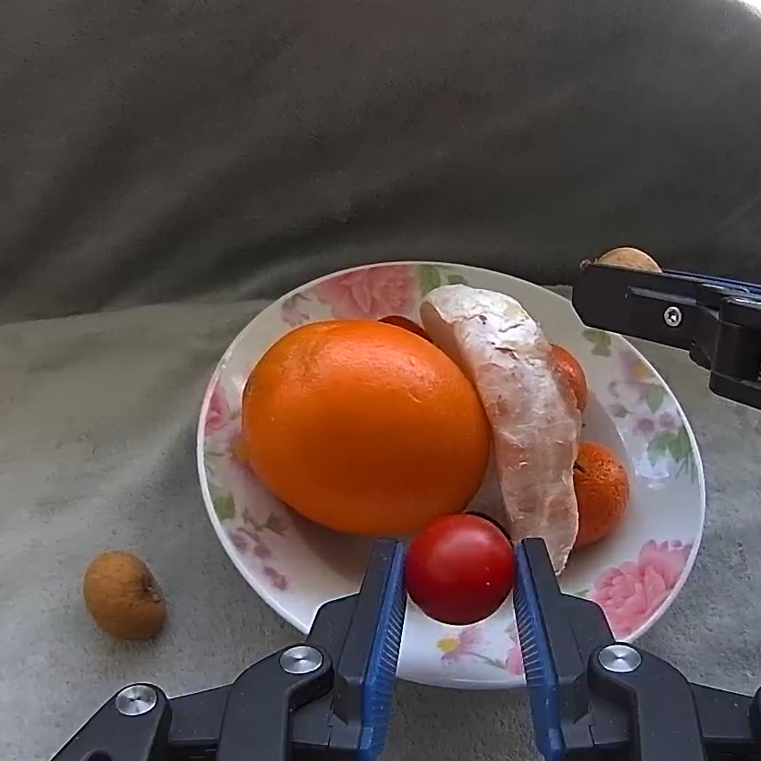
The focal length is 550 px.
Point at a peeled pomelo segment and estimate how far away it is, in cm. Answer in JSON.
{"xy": [517, 401], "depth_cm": 15.8}
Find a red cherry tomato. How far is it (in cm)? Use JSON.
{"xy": [458, 568], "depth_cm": 10.9}
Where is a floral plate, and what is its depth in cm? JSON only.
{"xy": [660, 534], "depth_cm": 17.9}
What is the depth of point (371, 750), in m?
0.07
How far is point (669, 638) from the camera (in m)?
0.18
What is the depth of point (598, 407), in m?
0.22
